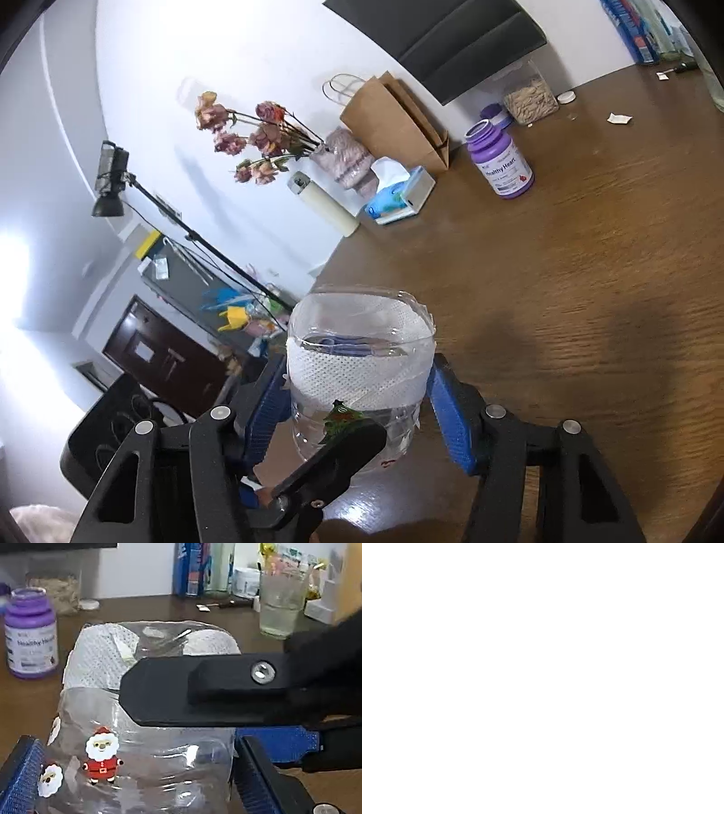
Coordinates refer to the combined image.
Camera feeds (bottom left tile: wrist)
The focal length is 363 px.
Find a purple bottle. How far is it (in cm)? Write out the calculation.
Pixel: (31, 641)
Edges: (28, 587), (33, 679)
Size in the image = sqrt((33 - 28)^2 + (679 - 587)^2) = 92 px
True size: about 10.8 cm
Distance = focal length * true size / size in the image = 363 * 10.8 / 92 = 42.6 cm
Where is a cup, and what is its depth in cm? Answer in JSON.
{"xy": [134, 803], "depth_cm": 8.7}
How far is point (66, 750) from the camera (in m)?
0.098
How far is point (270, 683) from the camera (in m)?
0.077
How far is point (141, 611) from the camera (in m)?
0.686
